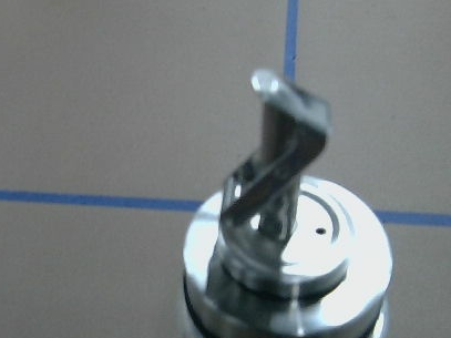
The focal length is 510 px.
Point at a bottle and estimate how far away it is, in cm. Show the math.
Position in the image: (289, 255)
Opposite edges: (184, 284), (385, 293)
Apparent span = √((385 − 184)² + (293 − 284)²) = 201 px
True span ≈ 4.7 cm
Distance from the camera = focal length × true span ÷ apparent span = 510 × 4.7 ÷ 201 = 11.9 cm
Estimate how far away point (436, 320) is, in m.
0.288
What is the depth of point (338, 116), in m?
0.399
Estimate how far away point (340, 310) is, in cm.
11.5
